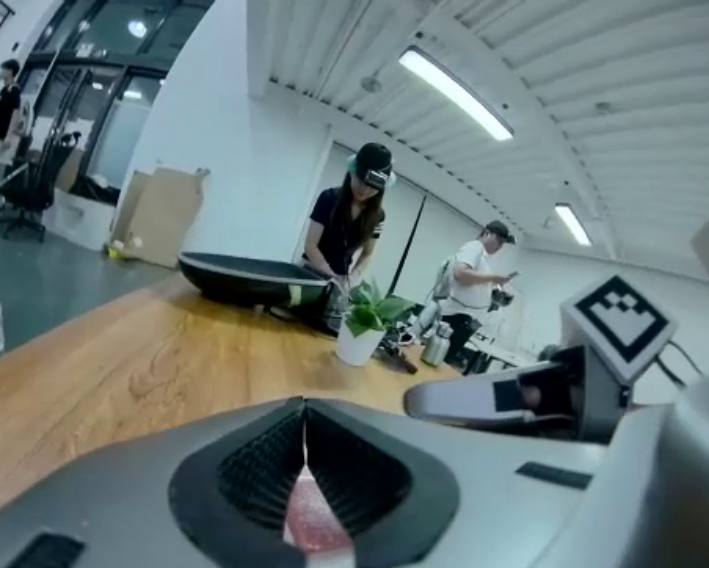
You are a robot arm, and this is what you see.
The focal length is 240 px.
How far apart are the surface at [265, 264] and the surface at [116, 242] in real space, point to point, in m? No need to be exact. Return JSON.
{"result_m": 2.56}
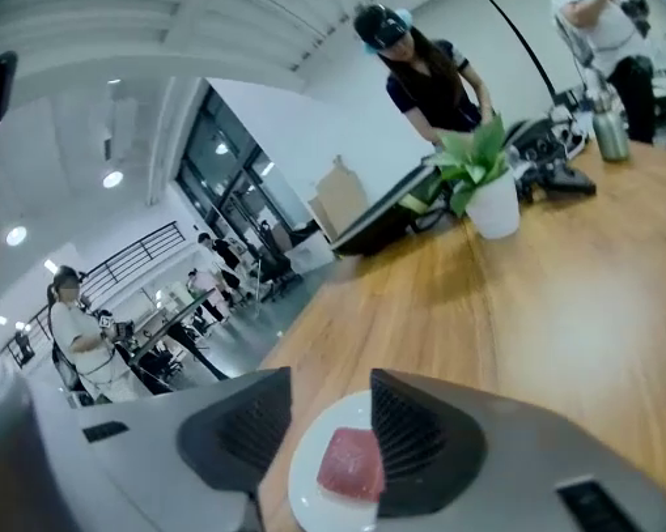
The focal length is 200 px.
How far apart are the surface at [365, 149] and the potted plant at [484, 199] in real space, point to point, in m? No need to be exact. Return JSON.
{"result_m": 2.82}
